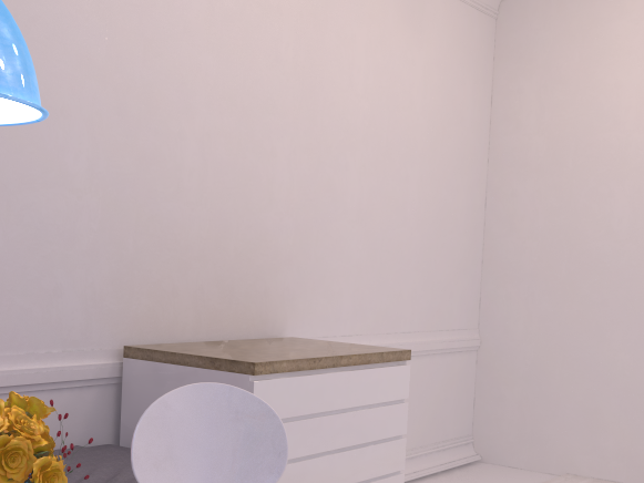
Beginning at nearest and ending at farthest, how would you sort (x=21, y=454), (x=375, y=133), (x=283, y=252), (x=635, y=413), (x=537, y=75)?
1. (x=21, y=454)
2. (x=283, y=252)
3. (x=375, y=133)
4. (x=635, y=413)
5. (x=537, y=75)

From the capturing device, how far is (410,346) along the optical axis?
5497 millimetres

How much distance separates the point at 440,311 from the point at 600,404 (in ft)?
3.59

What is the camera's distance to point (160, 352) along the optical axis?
12.0 feet

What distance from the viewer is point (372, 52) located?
5144 mm

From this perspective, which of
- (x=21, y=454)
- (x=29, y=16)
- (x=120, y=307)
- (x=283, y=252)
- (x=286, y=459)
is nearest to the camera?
(x=21, y=454)

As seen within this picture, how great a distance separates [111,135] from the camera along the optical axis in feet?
12.3

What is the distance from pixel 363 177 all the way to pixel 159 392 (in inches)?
74.6

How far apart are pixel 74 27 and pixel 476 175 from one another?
311 centimetres

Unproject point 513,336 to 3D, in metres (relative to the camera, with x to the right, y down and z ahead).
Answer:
(1.19, 0.59, 6.05)

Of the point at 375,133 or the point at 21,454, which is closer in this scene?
the point at 21,454

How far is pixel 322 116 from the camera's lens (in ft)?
15.8

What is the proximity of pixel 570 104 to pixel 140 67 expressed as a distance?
300 centimetres

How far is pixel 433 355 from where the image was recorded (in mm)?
5759

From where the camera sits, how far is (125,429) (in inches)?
147

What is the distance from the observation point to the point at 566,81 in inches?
234

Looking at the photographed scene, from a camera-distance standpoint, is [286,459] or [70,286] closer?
[286,459]

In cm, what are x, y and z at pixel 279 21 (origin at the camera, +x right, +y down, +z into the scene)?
(-19, -99, 453)

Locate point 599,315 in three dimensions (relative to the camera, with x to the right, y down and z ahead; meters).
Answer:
(1.64, 0.43, 5.73)

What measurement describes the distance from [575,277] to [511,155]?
0.88 meters

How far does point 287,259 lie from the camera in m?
4.63

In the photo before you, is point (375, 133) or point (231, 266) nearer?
point (231, 266)

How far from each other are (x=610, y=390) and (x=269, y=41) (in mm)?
2867
